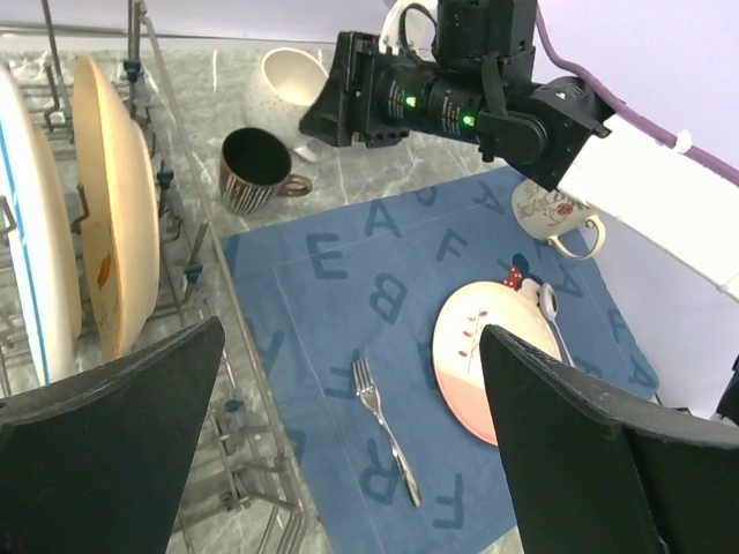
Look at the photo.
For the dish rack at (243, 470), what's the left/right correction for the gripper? 110 mm left
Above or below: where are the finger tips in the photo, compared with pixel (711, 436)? above
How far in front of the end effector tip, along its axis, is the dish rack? 45 mm
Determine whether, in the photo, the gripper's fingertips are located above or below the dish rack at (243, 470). above
